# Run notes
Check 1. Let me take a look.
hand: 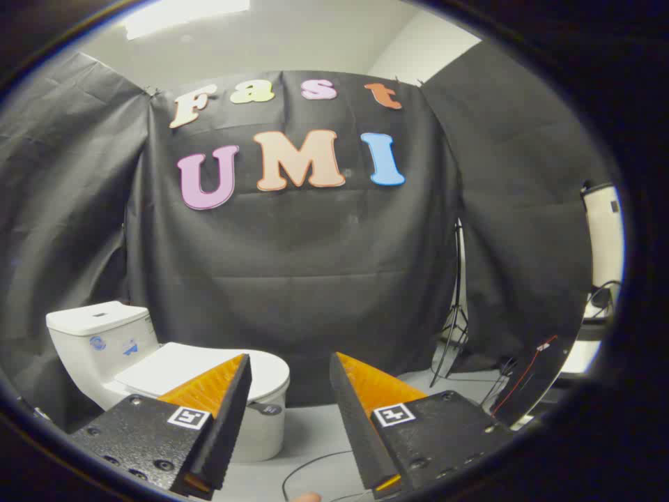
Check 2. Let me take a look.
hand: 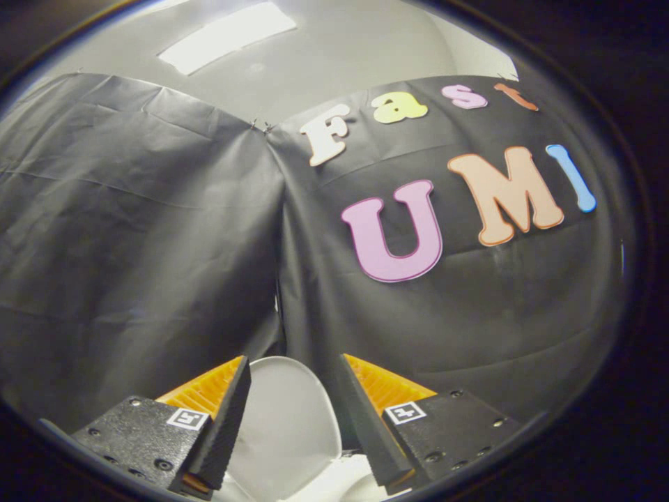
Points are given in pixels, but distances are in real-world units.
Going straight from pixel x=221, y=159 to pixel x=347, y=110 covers 0.617 m.
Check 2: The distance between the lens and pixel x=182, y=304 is 0.423 m.
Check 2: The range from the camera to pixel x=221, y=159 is 0.743 m.
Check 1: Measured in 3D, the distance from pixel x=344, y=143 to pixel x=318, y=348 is 0.949 m.
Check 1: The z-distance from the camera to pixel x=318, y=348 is 0.804 m.
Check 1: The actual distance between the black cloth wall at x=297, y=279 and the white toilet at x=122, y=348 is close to 0.654 m.
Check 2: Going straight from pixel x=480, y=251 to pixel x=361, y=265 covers 0.349 m.
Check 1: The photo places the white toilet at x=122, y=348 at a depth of 0.339 m.
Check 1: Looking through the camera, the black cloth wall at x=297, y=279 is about 0.791 m away.
